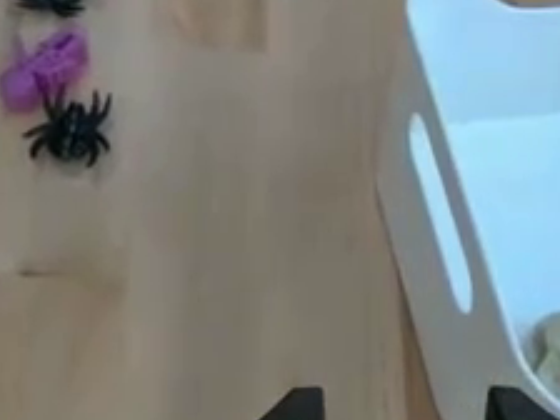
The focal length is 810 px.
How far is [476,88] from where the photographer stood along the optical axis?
27.8cm

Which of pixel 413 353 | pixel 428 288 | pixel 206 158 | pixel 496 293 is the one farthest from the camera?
pixel 206 158

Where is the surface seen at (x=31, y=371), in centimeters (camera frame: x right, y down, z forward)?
(-7.3, 4.8, 24.3)

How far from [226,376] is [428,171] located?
8.7 cm

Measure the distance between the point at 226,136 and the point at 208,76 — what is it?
1.01 inches

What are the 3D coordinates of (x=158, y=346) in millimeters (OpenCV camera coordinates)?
(-37, 42, 251)

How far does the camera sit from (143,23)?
0.308 meters

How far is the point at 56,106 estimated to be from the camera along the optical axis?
0.934 feet

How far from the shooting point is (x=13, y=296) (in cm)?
25.4

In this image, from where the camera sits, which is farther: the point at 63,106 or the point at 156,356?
the point at 63,106

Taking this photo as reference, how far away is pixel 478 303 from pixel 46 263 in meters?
0.138

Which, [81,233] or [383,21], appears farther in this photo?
[383,21]

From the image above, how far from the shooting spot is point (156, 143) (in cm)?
28.5

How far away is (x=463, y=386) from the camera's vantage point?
8.59 inches

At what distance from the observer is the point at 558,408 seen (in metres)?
0.168

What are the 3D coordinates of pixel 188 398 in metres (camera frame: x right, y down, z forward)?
(-0.027, 0.057, 0.244)

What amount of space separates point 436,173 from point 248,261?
7.0cm

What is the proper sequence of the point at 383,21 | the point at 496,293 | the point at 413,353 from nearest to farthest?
1. the point at 496,293
2. the point at 413,353
3. the point at 383,21

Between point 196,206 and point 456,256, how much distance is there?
0.290 ft

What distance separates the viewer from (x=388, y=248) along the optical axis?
0.275m

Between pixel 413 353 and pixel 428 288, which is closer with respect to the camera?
pixel 428 288

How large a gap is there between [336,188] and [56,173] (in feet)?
0.305

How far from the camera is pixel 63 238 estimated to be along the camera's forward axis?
265 millimetres
